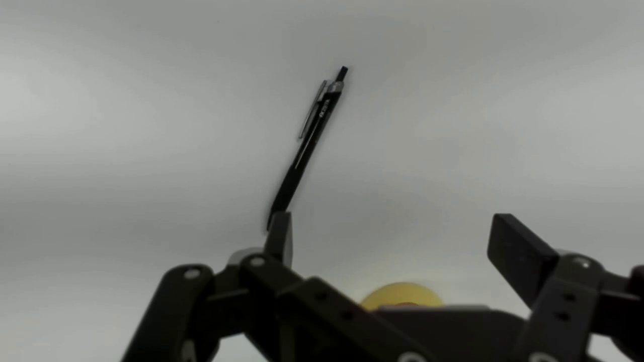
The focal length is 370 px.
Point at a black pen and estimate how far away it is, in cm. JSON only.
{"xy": [329, 92], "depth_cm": 26.1}
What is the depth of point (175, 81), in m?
0.259
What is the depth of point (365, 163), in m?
0.285
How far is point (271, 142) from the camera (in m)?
0.277
